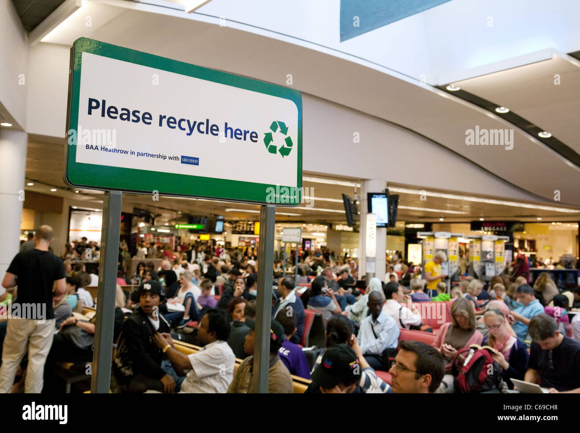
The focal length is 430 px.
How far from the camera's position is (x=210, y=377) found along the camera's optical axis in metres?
2.91

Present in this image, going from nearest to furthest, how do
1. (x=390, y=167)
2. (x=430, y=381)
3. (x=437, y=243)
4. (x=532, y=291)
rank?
(x=430, y=381) < (x=532, y=291) < (x=390, y=167) < (x=437, y=243)

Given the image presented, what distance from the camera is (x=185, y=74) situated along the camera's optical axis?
1.18 metres

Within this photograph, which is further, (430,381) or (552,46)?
(552,46)

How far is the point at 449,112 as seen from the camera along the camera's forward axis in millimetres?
10805

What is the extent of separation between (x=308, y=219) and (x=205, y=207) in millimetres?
9965

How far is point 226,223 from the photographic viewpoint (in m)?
33.1

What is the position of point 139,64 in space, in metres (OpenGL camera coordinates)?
(-0.39, 0.39, -1.11)

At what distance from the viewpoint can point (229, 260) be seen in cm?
1587

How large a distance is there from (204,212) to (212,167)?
24493 millimetres

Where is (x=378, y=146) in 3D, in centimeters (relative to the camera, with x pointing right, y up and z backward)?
(233, 187, -1147)

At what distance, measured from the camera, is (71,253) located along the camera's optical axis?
51.9 feet

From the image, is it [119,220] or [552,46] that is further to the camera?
[552,46]

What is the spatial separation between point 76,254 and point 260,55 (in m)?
11.8

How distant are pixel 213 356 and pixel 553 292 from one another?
6781mm

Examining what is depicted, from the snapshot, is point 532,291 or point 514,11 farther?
point 514,11

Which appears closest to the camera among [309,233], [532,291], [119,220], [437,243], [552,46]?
[119,220]

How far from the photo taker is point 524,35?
860cm

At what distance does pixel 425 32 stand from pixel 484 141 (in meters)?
3.93

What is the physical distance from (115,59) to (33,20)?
6.56 meters

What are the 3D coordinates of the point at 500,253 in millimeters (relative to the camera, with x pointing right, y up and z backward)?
(9025, -1570, -18578)

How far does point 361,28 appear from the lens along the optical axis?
25.0 feet

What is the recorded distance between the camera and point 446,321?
698cm
